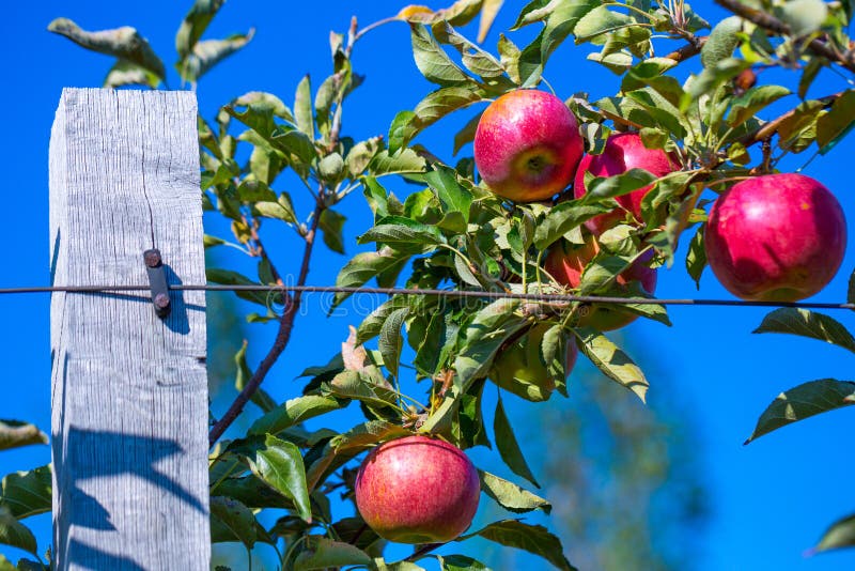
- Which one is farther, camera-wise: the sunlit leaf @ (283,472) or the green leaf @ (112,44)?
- The green leaf is more distant.
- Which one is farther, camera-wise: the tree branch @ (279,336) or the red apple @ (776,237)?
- The tree branch is more distant.
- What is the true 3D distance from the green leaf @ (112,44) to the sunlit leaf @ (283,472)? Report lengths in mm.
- Roughly 335mm.
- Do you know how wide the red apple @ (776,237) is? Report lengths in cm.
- It measures about 7.4cm.
